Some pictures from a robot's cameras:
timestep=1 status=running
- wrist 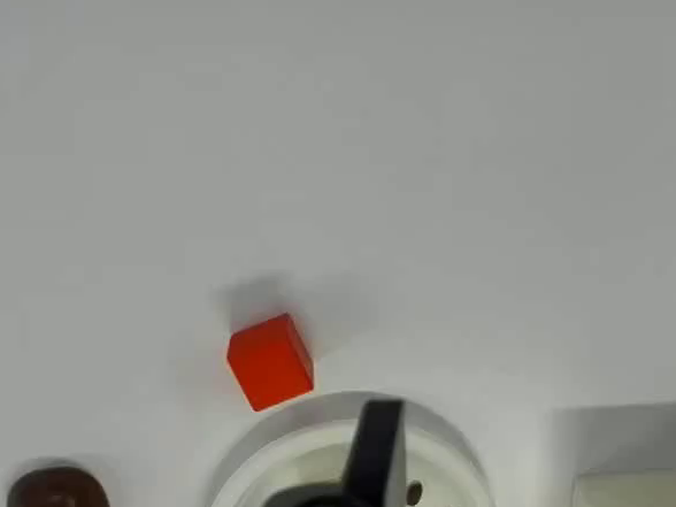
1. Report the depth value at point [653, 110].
37.6 cm
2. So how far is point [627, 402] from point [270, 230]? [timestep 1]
20.2 cm
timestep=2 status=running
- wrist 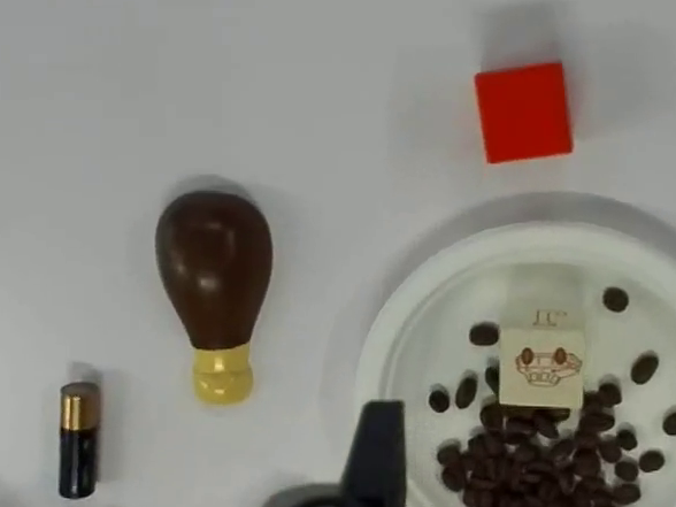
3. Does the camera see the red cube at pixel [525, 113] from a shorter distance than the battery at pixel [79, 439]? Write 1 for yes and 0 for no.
1
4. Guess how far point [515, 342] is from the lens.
28.5 cm
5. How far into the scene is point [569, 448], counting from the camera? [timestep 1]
42.8 cm
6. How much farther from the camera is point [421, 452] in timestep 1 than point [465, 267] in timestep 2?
10.7 cm
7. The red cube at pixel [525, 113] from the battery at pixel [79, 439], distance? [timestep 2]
22.4 cm
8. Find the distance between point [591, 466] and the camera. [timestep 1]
43.1 cm
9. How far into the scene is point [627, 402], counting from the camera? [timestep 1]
42.1 cm
